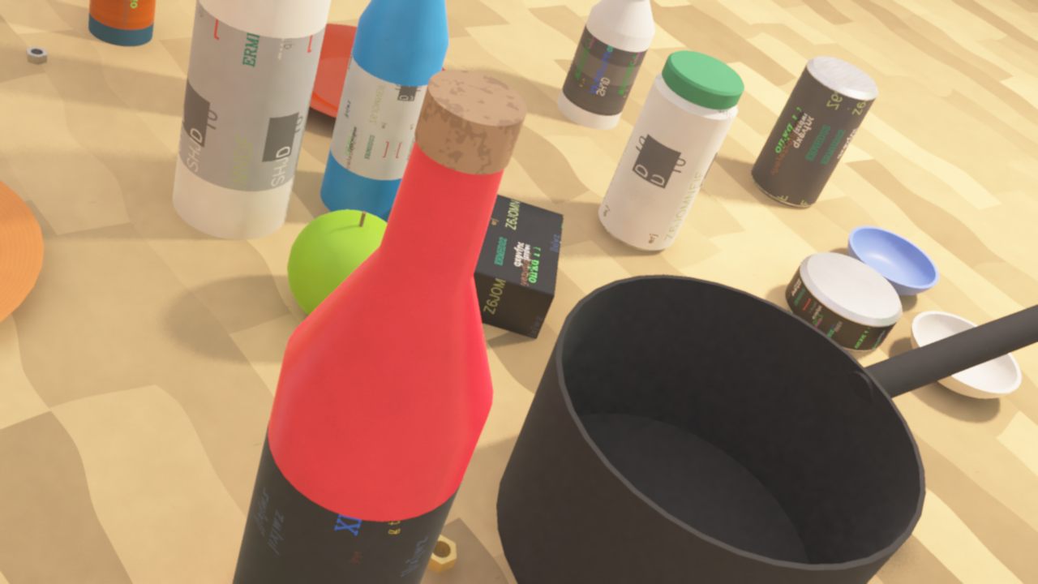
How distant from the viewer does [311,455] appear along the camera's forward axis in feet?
1.183

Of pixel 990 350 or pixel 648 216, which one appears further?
pixel 648 216

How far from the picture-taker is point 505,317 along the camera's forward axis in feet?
2.308

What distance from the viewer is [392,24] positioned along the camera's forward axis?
2.177ft

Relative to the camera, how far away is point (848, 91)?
889 millimetres

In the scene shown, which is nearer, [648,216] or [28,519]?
[28,519]

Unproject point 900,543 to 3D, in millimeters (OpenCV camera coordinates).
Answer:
(178, 118, 496)

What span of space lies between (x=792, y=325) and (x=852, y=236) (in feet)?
1.047

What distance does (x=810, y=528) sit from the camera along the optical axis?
0.631 m

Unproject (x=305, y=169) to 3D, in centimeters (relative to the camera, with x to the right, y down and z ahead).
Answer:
(-15.7, -9.0, 78.3)

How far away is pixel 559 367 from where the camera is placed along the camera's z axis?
1.703 ft

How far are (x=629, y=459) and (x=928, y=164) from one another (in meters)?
0.649

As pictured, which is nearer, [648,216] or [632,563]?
[632,563]

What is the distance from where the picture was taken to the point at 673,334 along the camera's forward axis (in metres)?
0.638

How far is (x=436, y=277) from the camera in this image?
1.092 ft

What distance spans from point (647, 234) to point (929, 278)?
0.266m

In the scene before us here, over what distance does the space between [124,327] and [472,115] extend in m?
0.383
